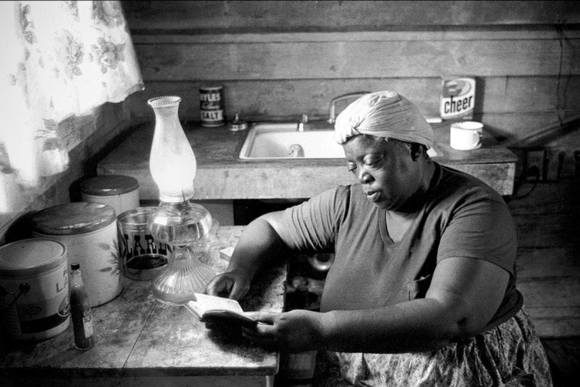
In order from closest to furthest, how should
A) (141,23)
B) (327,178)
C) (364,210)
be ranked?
(364,210) → (327,178) → (141,23)

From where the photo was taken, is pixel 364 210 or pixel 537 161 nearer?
pixel 364 210

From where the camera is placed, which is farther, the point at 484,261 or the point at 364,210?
the point at 364,210

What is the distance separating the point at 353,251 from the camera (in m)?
1.51

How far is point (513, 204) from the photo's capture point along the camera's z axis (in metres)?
2.63

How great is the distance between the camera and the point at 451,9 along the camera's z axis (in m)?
2.43

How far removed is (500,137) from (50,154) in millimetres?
1996

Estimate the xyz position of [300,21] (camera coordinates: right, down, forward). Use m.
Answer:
(0.05, -0.75, 2.46)

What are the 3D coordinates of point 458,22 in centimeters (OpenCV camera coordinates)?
(73, -74, 245)

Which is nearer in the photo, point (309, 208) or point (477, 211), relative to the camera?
point (477, 211)

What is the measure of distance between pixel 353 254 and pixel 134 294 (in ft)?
1.96

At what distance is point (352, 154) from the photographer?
1386 millimetres

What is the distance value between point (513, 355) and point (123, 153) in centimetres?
154

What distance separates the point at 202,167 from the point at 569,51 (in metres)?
1.70

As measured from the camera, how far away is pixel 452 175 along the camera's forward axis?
1.47 m

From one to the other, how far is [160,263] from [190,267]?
0.14m

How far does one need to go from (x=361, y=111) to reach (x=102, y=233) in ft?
2.36

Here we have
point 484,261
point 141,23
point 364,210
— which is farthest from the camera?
point 141,23

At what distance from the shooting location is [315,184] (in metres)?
2.05

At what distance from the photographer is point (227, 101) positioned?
260 cm

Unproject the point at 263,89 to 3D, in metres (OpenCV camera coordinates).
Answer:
(-0.12, -0.47, 2.57)

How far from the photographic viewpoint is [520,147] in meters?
2.61

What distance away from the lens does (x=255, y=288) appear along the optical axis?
1.51m
